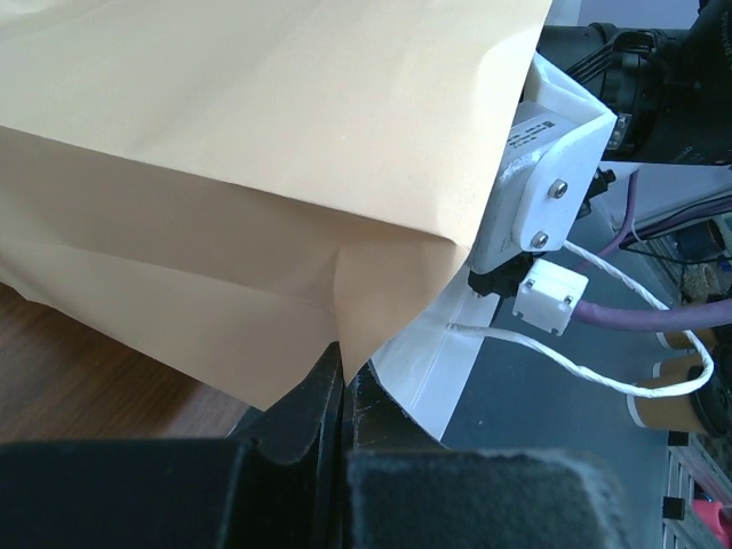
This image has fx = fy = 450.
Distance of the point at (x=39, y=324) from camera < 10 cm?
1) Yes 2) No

2)

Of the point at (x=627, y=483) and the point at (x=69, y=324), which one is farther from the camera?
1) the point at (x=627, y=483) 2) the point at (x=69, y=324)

1)

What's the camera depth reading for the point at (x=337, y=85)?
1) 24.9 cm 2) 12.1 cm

2)

